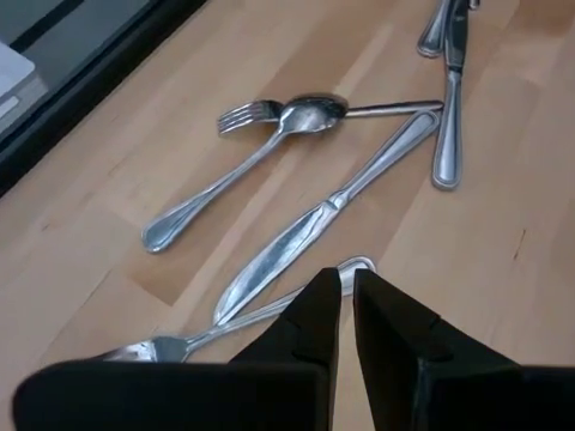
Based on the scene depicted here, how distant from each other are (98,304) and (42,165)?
0.381ft

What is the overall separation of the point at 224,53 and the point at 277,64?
45 mm

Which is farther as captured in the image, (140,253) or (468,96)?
(468,96)

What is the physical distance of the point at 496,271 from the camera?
0.798 ft

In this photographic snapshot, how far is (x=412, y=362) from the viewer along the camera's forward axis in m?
0.060

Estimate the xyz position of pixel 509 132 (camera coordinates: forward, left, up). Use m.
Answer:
(0.288, -0.168, 0.063)

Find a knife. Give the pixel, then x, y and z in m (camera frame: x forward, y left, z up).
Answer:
(319, 222), at (0.258, -0.021, -0.004)

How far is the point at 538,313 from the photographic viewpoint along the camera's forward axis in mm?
232

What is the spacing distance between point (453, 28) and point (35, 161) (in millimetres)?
349

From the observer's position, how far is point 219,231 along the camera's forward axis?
258 mm

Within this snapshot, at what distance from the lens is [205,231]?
25.8cm

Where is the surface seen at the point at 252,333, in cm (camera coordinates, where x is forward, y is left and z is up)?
(23.1, 2.1, -7.0)

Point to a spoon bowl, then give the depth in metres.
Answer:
(315, 114), 0.288 metres

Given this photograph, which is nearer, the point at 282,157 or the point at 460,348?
the point at 460,348

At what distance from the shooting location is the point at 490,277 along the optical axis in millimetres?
242

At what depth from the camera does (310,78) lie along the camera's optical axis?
31.1 centimetres

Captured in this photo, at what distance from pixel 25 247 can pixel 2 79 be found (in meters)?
1.238

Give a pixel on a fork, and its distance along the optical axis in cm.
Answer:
[255, 114], 29.0 cm

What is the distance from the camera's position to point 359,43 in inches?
12.87

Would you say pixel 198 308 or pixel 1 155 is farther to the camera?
pixel 1 155
